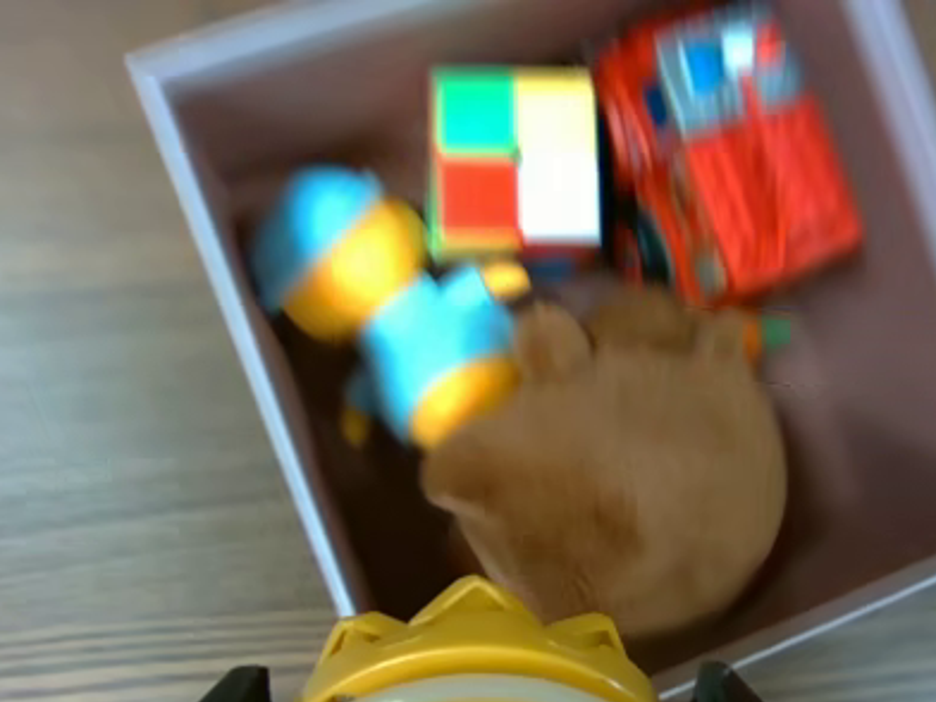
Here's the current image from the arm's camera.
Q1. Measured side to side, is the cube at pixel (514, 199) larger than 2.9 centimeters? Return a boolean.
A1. true

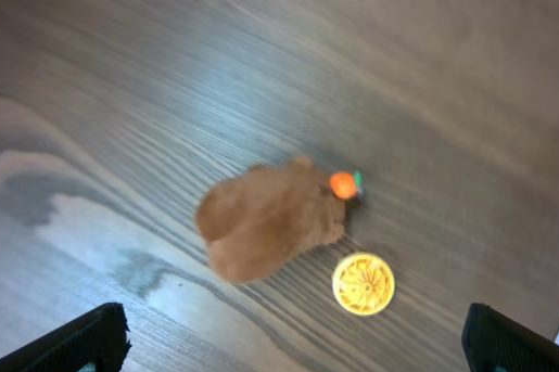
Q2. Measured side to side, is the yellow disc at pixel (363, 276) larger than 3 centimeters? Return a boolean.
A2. true

